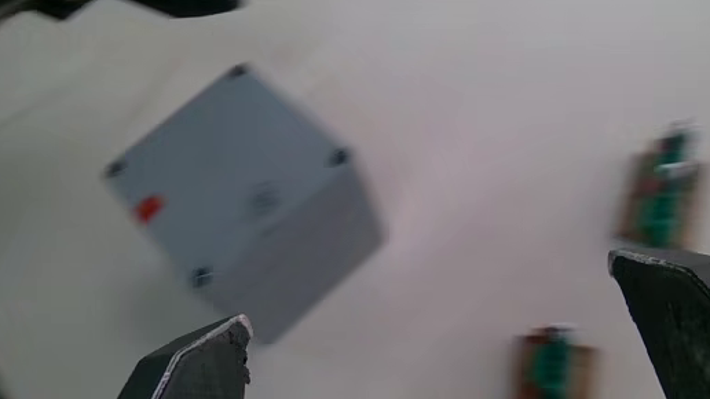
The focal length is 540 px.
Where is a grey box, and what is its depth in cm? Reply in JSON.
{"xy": [245, 197], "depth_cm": 17.4}
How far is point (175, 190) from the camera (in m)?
0.18
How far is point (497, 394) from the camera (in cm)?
18.8
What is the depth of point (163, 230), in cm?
17.3
